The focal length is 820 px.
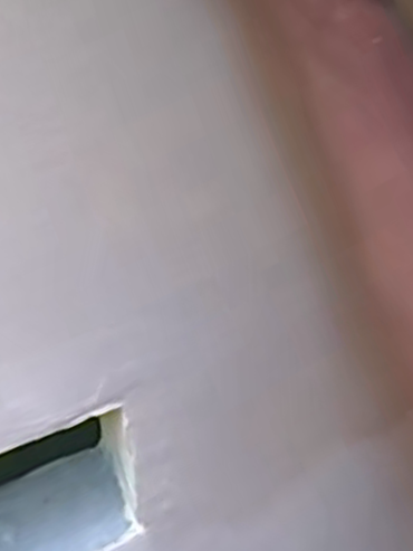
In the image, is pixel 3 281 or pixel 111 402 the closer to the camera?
pixel 3 281

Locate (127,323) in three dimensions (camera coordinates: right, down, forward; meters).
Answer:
(-0.050, 0.030, 0.551)

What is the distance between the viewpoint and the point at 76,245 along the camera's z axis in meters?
0.504

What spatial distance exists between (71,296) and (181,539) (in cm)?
26.9

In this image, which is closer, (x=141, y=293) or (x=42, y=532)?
(x=141, y=293)

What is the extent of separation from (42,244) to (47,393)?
0.372 ft

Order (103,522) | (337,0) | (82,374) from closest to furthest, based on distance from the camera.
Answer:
(337,0)
(82,374)
(103,522)

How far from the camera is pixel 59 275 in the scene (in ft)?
1.681

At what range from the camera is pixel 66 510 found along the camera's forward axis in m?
0.706

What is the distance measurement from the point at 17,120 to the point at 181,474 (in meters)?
0.319

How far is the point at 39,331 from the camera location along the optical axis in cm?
53.0

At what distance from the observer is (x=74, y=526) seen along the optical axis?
694mm

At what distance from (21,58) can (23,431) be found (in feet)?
0.842

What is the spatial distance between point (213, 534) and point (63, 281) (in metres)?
0.304

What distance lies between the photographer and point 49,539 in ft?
2.261

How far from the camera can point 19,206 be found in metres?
0.474

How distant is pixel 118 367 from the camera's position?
1.866ft

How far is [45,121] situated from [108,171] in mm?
50

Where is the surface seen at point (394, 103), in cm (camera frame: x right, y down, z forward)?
(7.4, -6.8, 31.4)

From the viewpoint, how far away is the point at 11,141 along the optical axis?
1.464 feet

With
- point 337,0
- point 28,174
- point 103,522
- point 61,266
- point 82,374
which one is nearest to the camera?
point 337,0

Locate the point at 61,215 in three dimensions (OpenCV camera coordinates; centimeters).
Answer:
(-8.3, -3.6, 48.7)

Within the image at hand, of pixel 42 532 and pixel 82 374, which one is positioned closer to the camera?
pixel 82 374
